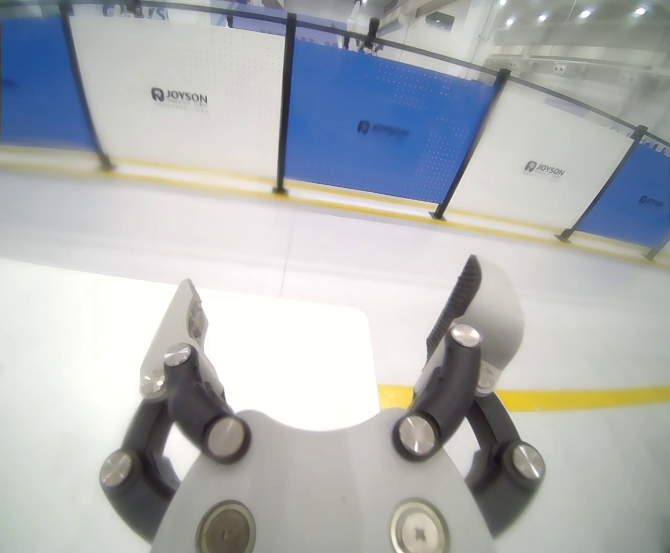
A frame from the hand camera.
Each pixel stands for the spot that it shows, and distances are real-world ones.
Question: Any idea how far point x=528, y=155 is from point x=303, y=199? Use a full sentence.
Answer: The direct distance between point x=528, y=155 and point x=303, y=199 works out to 1.88m.

Question: Tell me the distance between the camera and point x=384, y=93. Use a full sentence.
Answer: From where the picture was taken, point x=384, y=93 is about 1.70m away.

Question: Depth estimate for point x=303, y=199, please. Tell me briefly.
Answer: Point x=303, y=199 sits 2.04m from the camera.

Question: Along the viewing direction, how far away is point x=430, y=256? Tell me briefly.
Answer: Judging by eye, point x=430, y=256 is 1.78m from the camera.

Question: Depth of point x=451, y=261 from the viewer? Tell me briefly.
Answer: The distance between the lens and point x=451, y=261 is 1.79m.

Question: What's the camera's distance to point x=337, y=278? Tell me briefly.
Answer: Point x=337, y=278 sits 1.49m from the camera.

Question: Are the camera and point x=593, y=143 more than 4m apart? (yes/no)
Answer: no

Question: From this vantage point, how far off is point x=528, y=155? Tell me briefly.
Answer: Point x=528, y=155 sits 1.97m from the camera.

